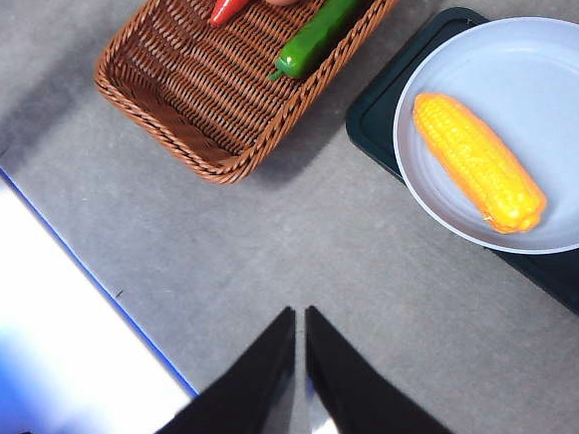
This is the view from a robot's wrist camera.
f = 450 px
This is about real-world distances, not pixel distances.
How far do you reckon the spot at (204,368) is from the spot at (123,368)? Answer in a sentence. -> Between the spot at (204,368) and the spot at (123,368), the distance is 7.7 cm.
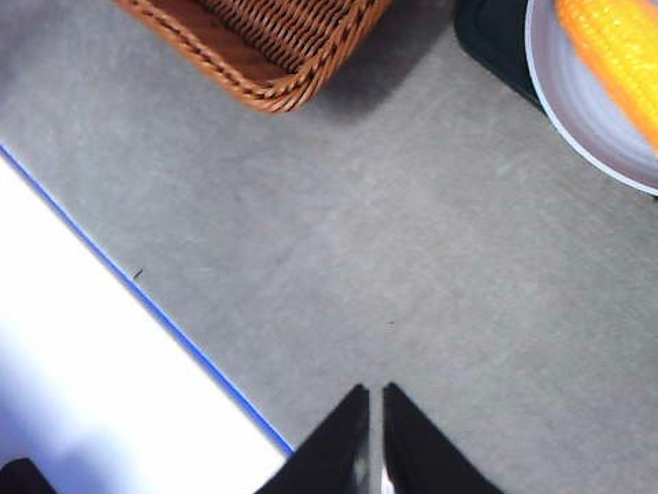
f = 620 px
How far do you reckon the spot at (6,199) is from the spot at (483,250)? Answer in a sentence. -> Between the spot at (6,199) and the spot at (483,250), the distance is 34.4 cm.
